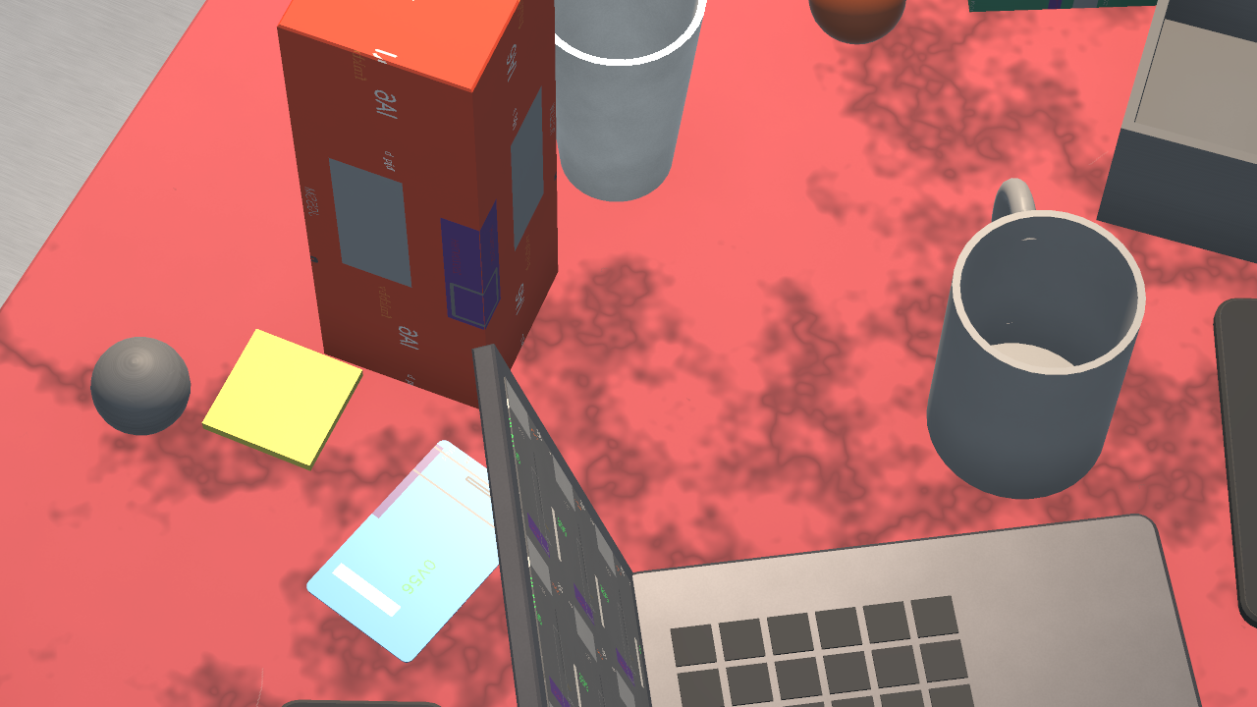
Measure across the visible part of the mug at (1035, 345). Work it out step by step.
True span ≈ 7.1 cm
Edge pixels: (945, 318), (1124, 373)
Span in pixels = sqrt((1124 - 945)^2 + (373 - 318)^2) = 187 px
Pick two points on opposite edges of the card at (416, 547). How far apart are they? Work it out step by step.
True span ≈ 5.3 cm
Edge pixels: (375, 510), (470, 595)
Span in pixels = sqrt((470 - 375)^2 + (595 - 510)^2) = 127 px
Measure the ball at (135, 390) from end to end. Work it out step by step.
True span ≈ 3.9 cm
Edge pixels: (105, 421), (175, 351)
Span in pixels = sqrt((175 - 105)^2 + (421 - 351)^2) = 99 px
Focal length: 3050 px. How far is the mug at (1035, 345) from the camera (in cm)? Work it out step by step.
Distance from the camera = focal length * true span / span in pixels = 3050 * 7.1 / 187 = 115.8 cm
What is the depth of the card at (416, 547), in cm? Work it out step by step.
Distance from the camera = focal length * true span / span in pixels = 3050 * 5.3 / 127 = 127.3 cm
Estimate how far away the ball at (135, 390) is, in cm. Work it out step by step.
Distance from the camera = focal length * true span / span in pixels = 3050 * 3.9 / 99 = 120.2 cm
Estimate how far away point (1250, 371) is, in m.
1.250
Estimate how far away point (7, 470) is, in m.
1.229
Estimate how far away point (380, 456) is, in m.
1.235
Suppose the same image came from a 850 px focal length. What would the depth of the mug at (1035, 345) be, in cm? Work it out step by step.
Distance from the camera = focal length * true span / span in pixels = 850 * 7.1 / 187 = 32.3 cm
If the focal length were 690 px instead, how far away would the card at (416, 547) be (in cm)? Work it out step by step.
Distance from the camera = focal length * true span / span in pixels = 690 * 5.3 / 127 = 28.8 cm
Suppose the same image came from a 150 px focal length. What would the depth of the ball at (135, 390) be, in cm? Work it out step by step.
Distance from the camera = focal length * true span / span in pixels = 150 * 3.9 / 99 = 5.9 cm
